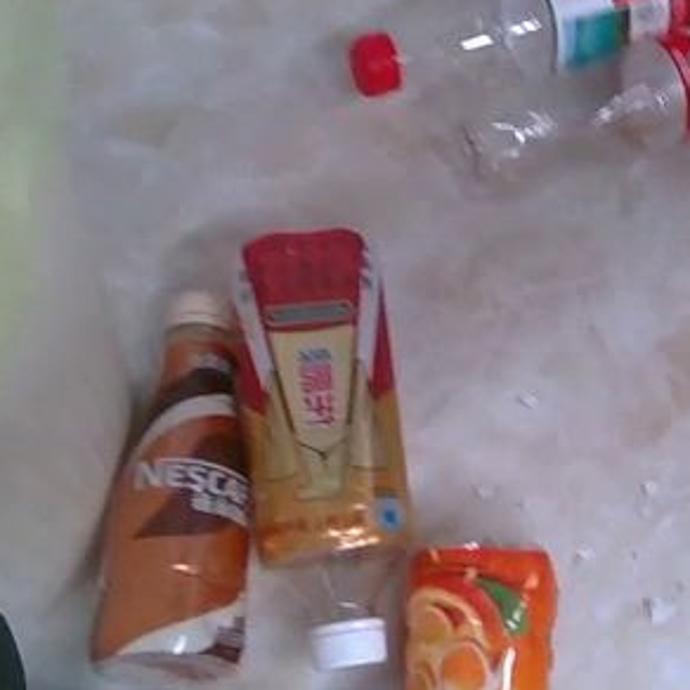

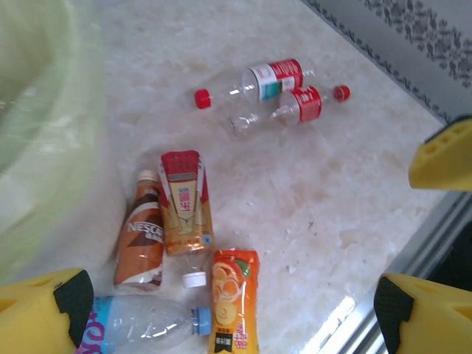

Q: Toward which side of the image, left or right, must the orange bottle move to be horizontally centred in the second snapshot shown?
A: right
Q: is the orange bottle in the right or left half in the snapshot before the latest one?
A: left
